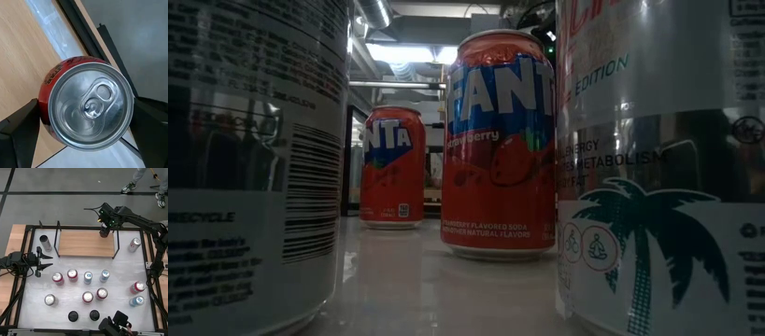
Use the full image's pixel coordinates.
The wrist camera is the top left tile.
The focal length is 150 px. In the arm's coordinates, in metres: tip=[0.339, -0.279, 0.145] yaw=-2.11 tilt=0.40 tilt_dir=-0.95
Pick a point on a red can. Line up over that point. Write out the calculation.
Red can: at (87, 109)
Where the gripper would land: (84, 109)
Gap right in the image ≈ -0.002 m
Gap up in the image ≈ 0.002 m
Image right, in the arm's axes = (cos(yaw), sin(yaw)) = (cos(-2.11), sin(-2.11)) = (-0.513, -0.858)
Image up, in the arm's axes = (-sin(yaw), cos(yaw)) = (0.858, -0.513)
Move = gap right · image right + gap up · image up = -0.002 · (-0.513, -0.858) + 0.002 · (0.858, -0.513) = (0.003, 0.001) m
Target = tip + move = (0.339, -0.279) + (0.003, 0.001) = (0.342, -0.278) m
Distance to move = √(0.003² + 0.001²) = 0.003 m
Lined up to begin with (within 0.02 m)? 0.003 < 0.02, so yes
